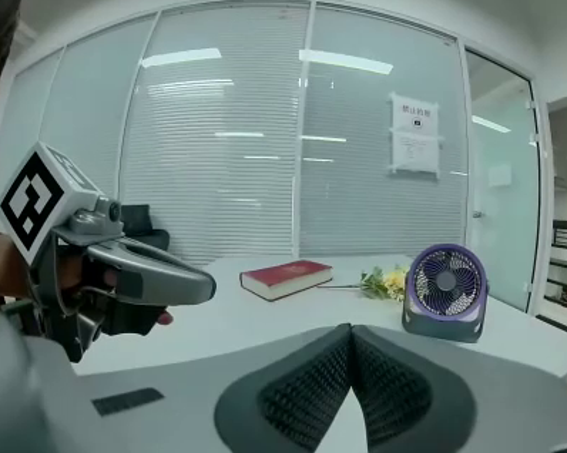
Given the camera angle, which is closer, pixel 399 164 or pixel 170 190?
pixel 399 164

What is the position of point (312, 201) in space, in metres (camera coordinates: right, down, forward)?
(0.154, -0.135, 1.159)

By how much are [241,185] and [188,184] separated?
12.02 inches

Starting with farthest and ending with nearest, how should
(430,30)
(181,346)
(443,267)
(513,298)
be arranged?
(513,298)
(430,30)
(181,346)
(443,267)

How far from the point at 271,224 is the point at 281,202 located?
4.96 inches

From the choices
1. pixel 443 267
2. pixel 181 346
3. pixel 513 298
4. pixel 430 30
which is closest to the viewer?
pixel 443 267

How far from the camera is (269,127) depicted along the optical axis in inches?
45.18

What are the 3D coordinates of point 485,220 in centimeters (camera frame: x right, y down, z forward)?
(143.4, -4.1, 111.0)

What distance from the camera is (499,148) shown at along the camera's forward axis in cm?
104.8

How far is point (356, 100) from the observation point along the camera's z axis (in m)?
1.091

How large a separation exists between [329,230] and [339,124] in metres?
0.603

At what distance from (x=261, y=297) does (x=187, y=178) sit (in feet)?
2.869

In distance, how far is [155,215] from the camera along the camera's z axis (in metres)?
1.241

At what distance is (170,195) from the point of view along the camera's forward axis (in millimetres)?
1225

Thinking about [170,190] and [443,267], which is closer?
[443,267]

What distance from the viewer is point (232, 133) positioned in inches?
46.03

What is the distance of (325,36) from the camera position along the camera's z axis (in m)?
1.080

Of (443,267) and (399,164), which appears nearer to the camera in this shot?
(443,267)

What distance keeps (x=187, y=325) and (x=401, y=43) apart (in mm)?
1832

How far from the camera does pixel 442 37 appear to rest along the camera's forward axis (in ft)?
3.208

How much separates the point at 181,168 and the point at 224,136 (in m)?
0.300

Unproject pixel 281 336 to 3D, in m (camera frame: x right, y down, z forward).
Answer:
(-0.013, 0.227, 0.428)

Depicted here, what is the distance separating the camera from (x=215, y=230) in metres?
1.211
